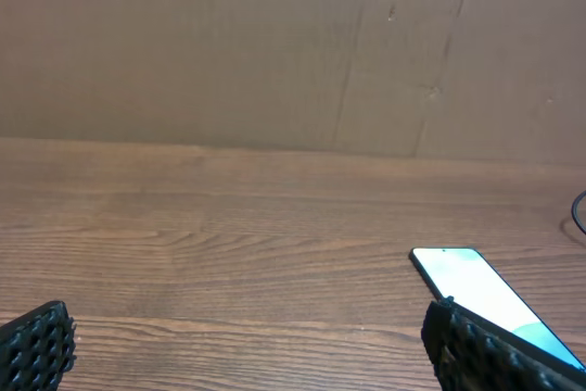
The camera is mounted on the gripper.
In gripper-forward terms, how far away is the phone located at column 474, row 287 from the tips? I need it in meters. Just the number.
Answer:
0.192
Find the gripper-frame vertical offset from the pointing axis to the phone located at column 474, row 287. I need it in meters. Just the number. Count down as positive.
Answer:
0.153
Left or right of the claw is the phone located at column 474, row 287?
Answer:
right
